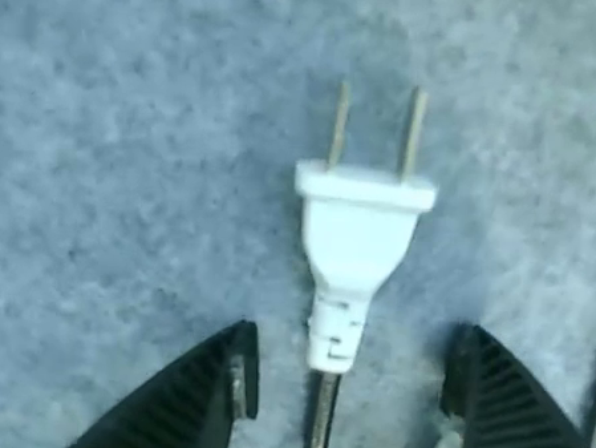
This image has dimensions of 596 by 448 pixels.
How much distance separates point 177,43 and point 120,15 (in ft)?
0.04

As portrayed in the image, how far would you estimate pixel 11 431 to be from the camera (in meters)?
0.14

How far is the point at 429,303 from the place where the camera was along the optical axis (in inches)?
5.27

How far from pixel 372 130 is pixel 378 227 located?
2.1 cm

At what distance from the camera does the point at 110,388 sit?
0.14 metres

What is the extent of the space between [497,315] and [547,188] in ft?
0.10

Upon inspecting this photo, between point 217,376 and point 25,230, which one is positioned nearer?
point 217,376

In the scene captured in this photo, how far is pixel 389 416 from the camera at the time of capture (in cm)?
14.0

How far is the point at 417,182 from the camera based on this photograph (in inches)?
4.75

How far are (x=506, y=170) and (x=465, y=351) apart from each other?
1.55 inches

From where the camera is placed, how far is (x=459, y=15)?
12.1cm

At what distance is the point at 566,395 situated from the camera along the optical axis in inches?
5.44

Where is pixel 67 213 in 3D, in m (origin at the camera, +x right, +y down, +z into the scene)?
(-0.050, -0.002, 0.130)

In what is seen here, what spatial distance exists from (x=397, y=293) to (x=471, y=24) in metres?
0.06

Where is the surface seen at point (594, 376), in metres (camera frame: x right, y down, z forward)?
(0.068, 0.035, 0.137)

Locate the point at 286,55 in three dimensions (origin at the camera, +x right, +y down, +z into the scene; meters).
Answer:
(-0.002, -0.034, 0.123)

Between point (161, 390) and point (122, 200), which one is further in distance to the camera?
point (122, 200)

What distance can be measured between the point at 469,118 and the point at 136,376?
9.4 cm

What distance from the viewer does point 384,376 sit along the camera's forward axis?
0.452ft

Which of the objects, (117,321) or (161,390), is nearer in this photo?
(161,390)

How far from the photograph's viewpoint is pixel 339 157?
0.13 metres
